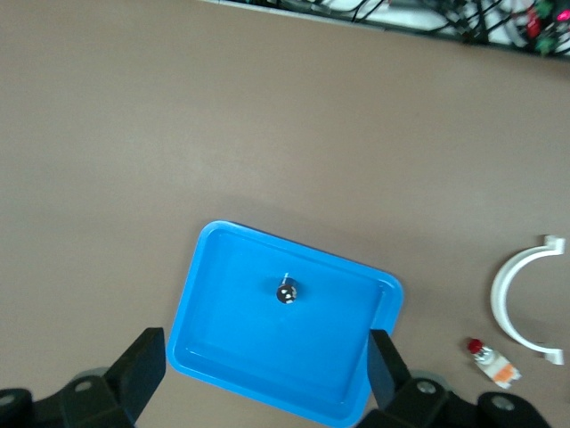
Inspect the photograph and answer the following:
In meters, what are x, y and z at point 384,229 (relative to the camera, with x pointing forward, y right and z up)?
(0.555, 0.155, -0.019)

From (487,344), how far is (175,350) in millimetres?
510

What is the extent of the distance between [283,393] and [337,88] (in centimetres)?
50.4

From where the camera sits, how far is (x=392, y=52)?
539mm

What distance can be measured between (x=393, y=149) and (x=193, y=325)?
0.438 m

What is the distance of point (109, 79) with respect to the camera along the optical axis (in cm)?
57.0

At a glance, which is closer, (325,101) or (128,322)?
(325,101)

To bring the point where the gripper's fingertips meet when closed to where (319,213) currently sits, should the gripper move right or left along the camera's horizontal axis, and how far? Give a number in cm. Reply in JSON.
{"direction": "right", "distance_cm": 6.1}

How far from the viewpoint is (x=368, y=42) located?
21.26 inches

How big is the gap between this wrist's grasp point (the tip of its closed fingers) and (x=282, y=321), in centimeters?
42.4

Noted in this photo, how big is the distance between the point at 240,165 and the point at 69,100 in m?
0.312

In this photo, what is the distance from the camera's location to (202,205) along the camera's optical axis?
57.1 centimetres

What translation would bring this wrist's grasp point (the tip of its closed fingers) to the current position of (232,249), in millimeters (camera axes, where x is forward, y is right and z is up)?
(407, -80, 11)

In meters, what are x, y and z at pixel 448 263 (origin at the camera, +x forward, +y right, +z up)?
(0.551, 0.258, -0.073)

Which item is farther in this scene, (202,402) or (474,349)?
(202,402)

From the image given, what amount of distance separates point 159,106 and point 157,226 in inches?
7.84

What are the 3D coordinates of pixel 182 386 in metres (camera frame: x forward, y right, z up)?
(0.592, -0.183, -0.291)

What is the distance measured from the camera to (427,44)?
534 mm

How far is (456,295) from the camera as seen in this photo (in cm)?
55.3

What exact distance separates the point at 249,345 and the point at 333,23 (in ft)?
1.773

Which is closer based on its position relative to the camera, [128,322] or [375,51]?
[375,51]

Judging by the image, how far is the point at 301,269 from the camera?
56.6 cm

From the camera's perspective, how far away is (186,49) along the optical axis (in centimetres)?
55.9

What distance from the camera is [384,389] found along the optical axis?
0.407 feet

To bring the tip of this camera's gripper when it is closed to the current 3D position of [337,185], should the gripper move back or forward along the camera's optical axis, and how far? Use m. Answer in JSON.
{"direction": "forward", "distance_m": 0.391}
